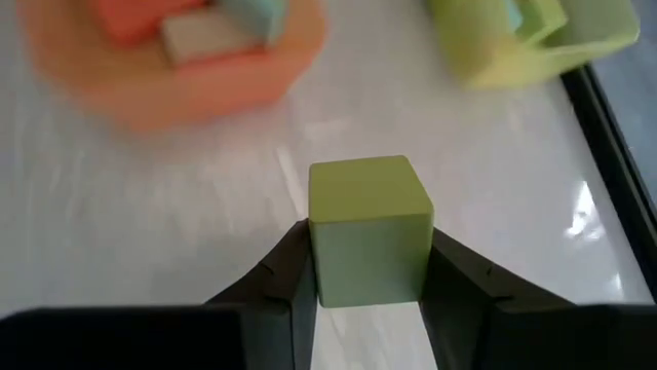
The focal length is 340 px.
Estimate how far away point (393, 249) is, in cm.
8.3
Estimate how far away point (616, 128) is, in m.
0.299
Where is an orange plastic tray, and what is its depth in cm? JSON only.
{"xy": [106, 66], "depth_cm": 19.5}
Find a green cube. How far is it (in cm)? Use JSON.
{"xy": [371, 201], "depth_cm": 8.4}
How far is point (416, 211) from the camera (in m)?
0.079
